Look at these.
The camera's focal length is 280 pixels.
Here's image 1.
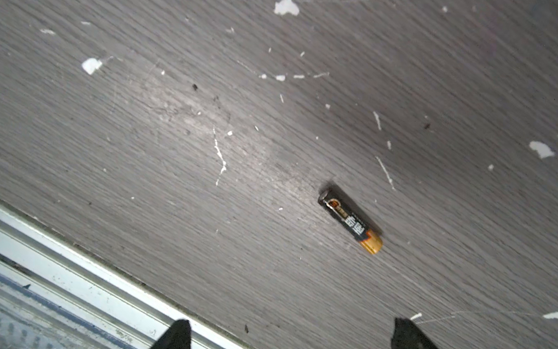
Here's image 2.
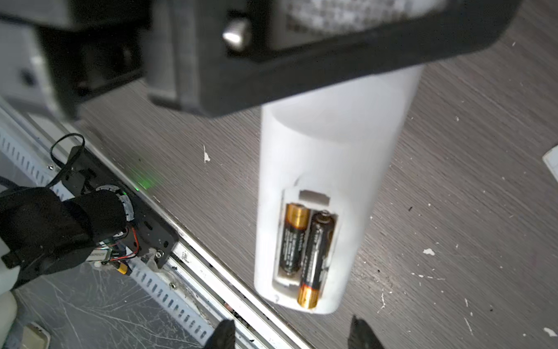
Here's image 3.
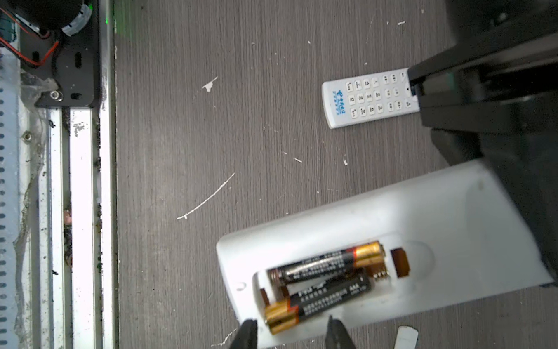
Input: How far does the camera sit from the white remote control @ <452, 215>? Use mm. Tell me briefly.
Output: About 96 mm.
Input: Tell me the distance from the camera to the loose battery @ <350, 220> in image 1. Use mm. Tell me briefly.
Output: Somewhere near 148 mm.
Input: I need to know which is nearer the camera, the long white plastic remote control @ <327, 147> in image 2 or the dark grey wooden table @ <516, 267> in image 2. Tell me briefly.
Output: The long white plastic remote control.
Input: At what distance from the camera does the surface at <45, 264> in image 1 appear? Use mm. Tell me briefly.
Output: About 211 mm.
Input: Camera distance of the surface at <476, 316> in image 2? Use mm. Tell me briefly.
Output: About 287 mm.
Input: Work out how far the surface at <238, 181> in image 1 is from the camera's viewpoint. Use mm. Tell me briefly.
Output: Close to 162 mm.
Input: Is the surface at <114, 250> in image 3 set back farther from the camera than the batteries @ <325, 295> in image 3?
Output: Yes.
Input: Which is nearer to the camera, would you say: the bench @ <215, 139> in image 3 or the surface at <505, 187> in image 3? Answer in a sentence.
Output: The surface at <505, 187> in image 3 is closer to the camera.
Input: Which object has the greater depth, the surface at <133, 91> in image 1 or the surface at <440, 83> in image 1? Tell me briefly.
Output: The surface at <133, 91> in image 1, by depth.
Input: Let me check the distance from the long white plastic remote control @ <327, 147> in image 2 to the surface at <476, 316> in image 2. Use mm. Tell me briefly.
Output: Straight line: 316 mm.
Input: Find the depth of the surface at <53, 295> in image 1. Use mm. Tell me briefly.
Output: 223 mm, roughly.
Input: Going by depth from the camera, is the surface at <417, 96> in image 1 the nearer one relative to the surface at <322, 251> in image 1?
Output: Yes.
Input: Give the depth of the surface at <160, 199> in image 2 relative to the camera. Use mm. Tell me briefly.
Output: Approximately 398 mm.
